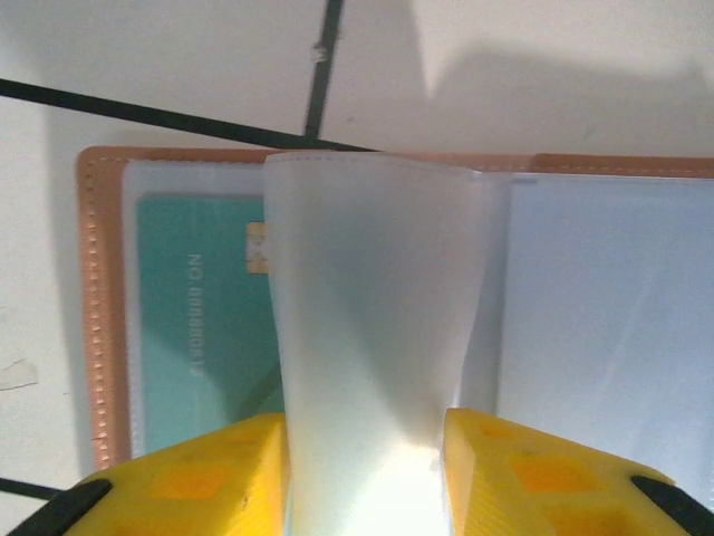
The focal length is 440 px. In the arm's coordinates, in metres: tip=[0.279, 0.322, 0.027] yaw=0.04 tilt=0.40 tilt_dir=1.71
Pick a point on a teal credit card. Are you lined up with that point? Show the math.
Teal credit card: at (195, 324)
Going straight down, the gripper lands at: (366, 435)
Error right in the image ≈ -0.037 m
Error up in the image ≈ 0.024 m
Image right, in the arm's axes = (cos(yaw), sin(yaw)) = (cos(0.04), sin(0.04)) = (0.999, 0.040)
Image up, in the arm's axes = (-sin(yaw), cos(yaw)) = (-0.040, 0.999)
Move = error right × image right + error up × image up = -0.037 × (0.999, 0.040) + 0.024 × (-0.040, 0.999) = (-0.038, 0.022) m
Goal = tip + move = (0.279, 0.322) + (-0.038, 0.022) = (0.241, 0.344) m
Distance to move = √((-0.038)² + 0.022²) = 0.044 m
Lined up (within 0.02 m)? 0.044 ≥ 0.02, so no
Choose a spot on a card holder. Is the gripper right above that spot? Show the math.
Card holder: at (95, 313)
Going straight down, the gripper lands at: (366, 435)
Error right in the image ≈ -0.064 m
Error up in the image ≈ 0.026 m
Image right, in the arm's axes = (cos(yaw), sin(yaw)) = (cos(0.04), sin(0.04)) = (0.999, 0.040)
Image up, in the arm's axes = (-sin(yaw), cos(yaw)) = (-0.040, 0.999)
Move = error right × image right + error up × image up = -0.064 × (0.999, 0.040) + 0.026 × (-0.040, 0.999) = (-0.065, 0.023) m
Goal = tip + move = (0.279, 0.322) + (-0.065, 0.023) = (0.214, 0.345) m
Distance to move = √((-0.065)² + 0.023²) = 0.069 m
Lined up (within 0.02 m)? 0.069 ≥ 0.02, so no
